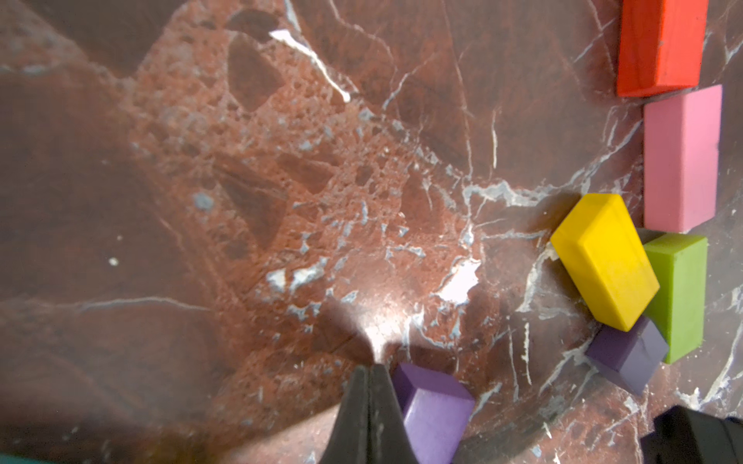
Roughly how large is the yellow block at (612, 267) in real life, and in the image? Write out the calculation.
Actual span ≈ 6.1 cm
Endpoints: (577, 203), (639, 316)
Span in pixels = √((639 - 577)² + (316 - 203)²) = 129 px
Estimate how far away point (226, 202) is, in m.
0.077
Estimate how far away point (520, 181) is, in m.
0.110
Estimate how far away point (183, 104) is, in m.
0.070
